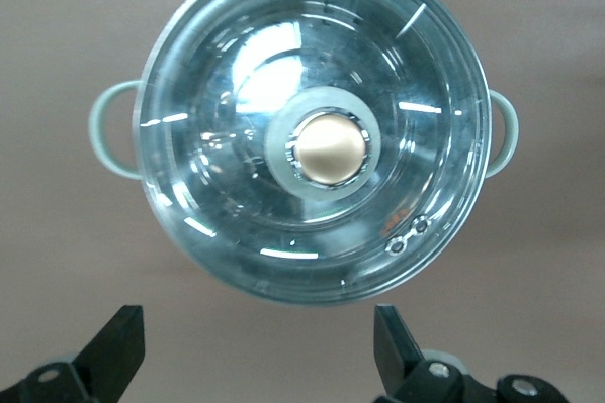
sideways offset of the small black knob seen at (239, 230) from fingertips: not visible
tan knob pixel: (333, 147)
